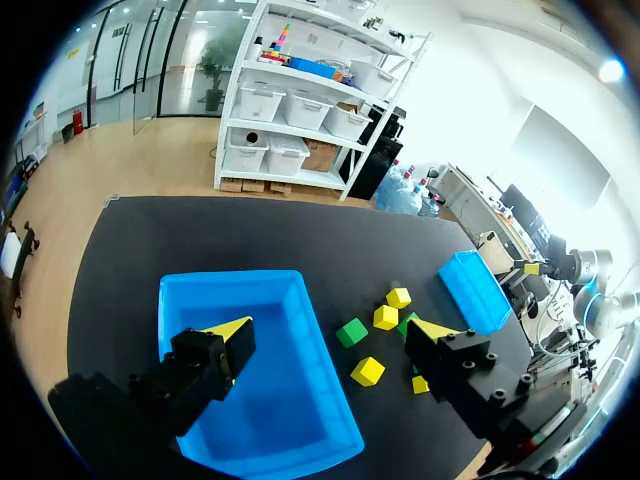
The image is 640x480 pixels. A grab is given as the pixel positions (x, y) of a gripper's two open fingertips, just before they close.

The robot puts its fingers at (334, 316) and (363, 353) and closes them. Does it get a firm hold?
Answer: Yes

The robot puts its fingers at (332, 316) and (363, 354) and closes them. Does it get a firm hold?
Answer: Yes

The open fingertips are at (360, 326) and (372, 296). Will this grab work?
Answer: No

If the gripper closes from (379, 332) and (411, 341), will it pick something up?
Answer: No

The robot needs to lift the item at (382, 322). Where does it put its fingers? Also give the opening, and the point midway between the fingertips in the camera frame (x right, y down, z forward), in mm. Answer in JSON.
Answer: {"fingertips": [[382, 302], [384, 340]], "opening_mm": 73, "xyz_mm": [90, 128, 330]}

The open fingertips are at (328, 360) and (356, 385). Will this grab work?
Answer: No

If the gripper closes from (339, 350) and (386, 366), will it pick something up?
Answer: No

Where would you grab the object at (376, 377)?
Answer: [[350, 362], [377, 383]]

